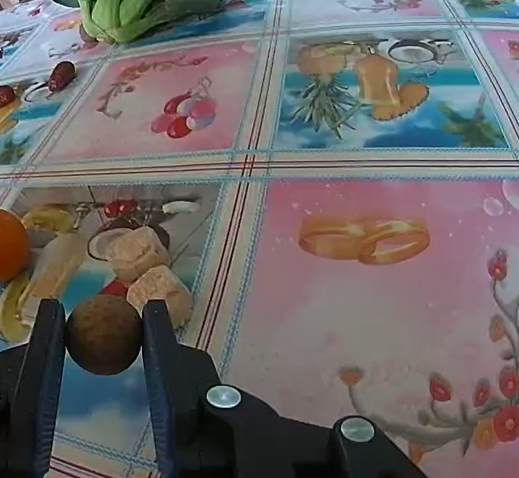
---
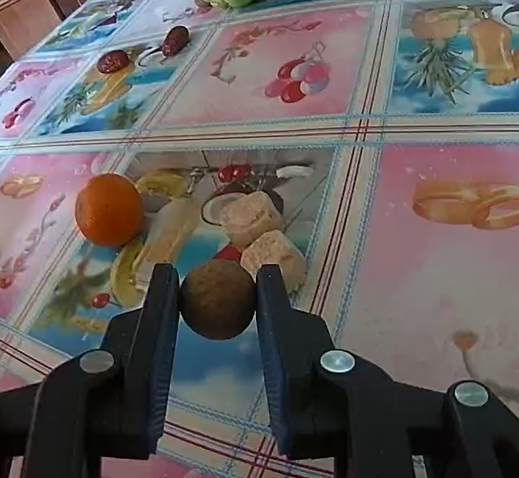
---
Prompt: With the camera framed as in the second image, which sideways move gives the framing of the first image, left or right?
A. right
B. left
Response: A

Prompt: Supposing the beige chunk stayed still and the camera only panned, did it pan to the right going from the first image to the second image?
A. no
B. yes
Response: A

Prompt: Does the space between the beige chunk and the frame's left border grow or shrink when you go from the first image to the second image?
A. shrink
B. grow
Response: B

